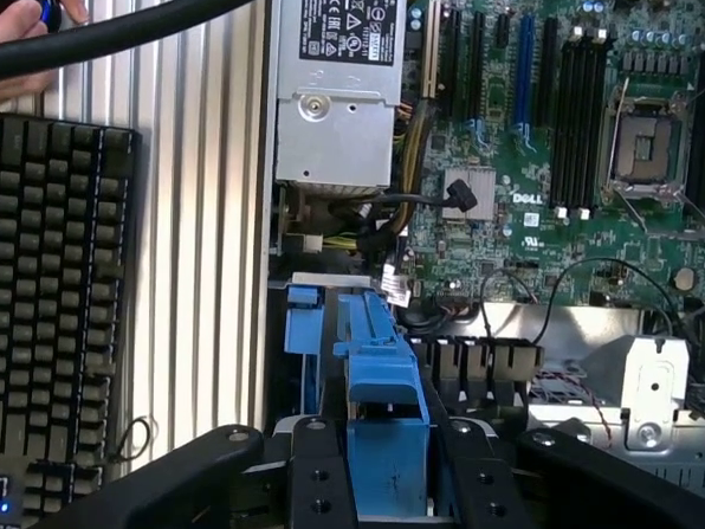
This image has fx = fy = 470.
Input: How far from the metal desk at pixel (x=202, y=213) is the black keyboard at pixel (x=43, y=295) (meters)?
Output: 0.150
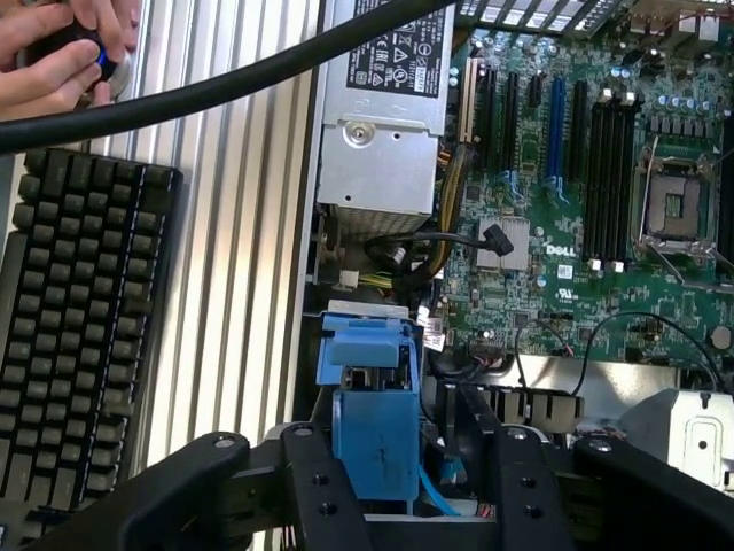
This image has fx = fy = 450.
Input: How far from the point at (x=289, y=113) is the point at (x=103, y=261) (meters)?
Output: 0.206
